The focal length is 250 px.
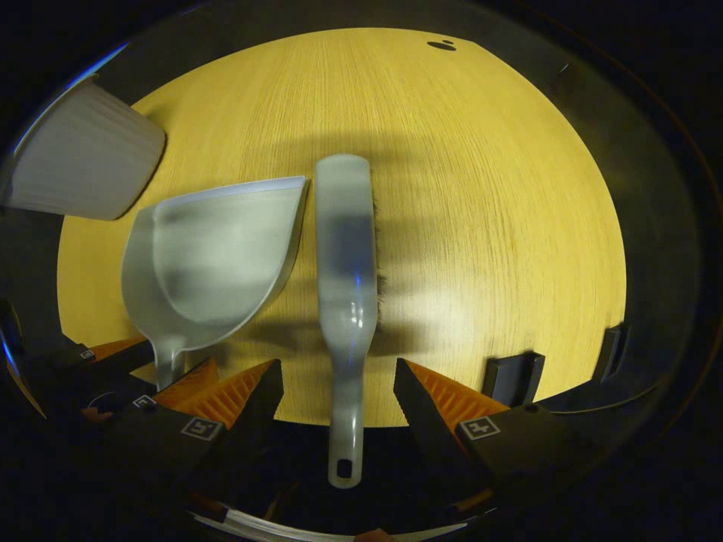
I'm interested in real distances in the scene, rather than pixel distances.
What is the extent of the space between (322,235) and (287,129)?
0.16 meters

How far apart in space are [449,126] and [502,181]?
8.3cm

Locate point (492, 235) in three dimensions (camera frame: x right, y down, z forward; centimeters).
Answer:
(11.3, -3.5, 18.4)

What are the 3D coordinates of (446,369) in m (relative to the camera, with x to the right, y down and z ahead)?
(0.074, 0.093, 0.178)

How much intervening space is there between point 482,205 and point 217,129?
318 millimetres

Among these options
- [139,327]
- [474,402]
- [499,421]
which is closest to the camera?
[499,421]

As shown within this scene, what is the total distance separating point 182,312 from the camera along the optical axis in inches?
7.53

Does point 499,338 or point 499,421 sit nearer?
point 499,421

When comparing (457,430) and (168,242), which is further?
(168,242)

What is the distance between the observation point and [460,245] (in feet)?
0.61

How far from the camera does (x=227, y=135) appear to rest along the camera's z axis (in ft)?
0.69

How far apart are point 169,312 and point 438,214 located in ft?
0.91

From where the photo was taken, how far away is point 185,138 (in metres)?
0.22

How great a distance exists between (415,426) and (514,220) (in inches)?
7.88

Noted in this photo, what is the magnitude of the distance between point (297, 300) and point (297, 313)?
0.040 ft

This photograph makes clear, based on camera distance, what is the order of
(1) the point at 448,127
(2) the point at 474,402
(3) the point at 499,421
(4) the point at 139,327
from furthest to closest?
(1) the point at 448,127, (4) the point at 139,327, (2) the point at 474,402, (3) the point at 499,421

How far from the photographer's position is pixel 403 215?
0.19 metres

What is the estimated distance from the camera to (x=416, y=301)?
183mm

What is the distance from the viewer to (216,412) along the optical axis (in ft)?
0.22

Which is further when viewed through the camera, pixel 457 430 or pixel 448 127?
pixel 448 127

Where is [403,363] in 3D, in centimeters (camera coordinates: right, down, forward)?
(2.6, 6.2, 13.4)

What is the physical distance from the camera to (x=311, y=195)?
0.20m

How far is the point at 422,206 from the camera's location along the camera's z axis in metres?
0.19
